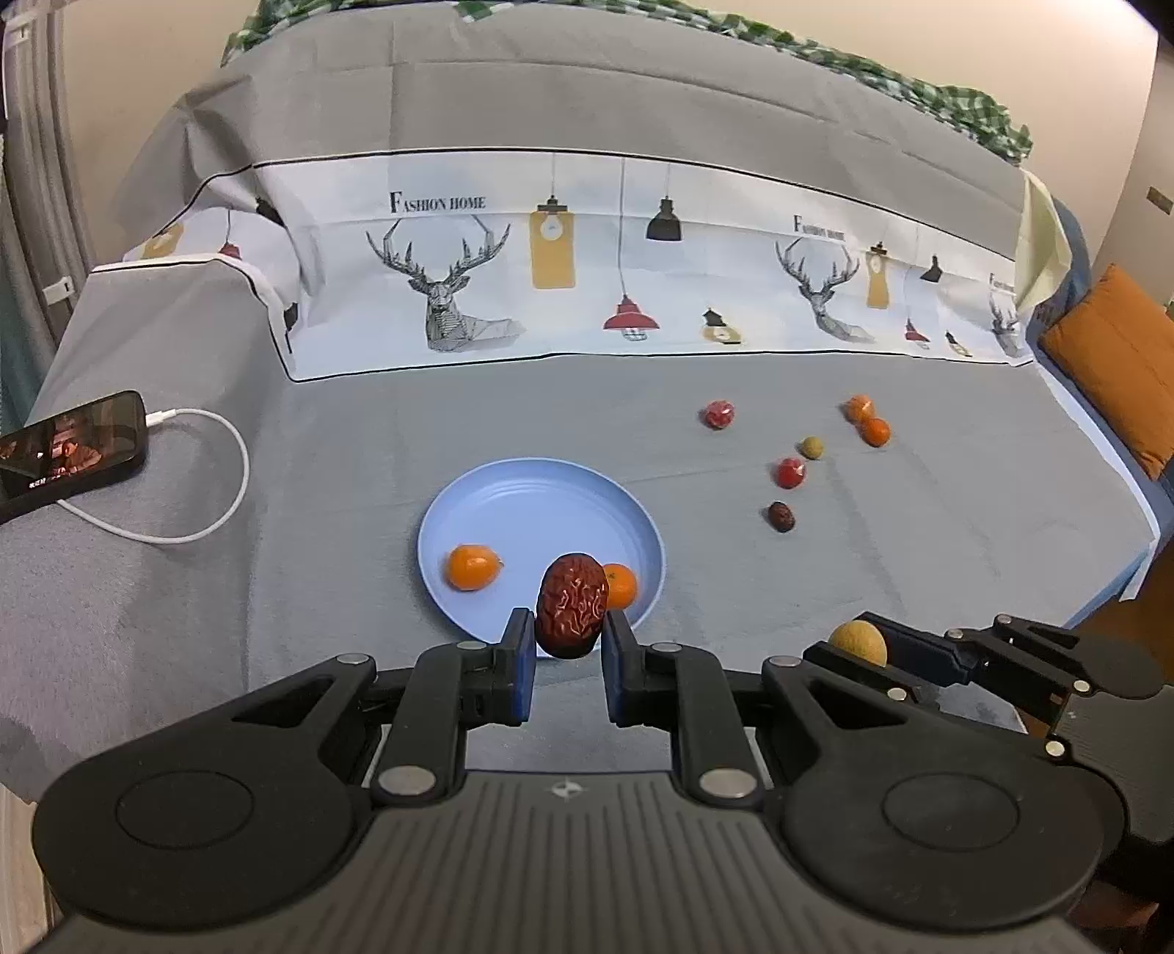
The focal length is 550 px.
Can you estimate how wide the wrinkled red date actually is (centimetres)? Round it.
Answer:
About 2 cm
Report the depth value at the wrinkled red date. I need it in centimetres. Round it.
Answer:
About 15 cm
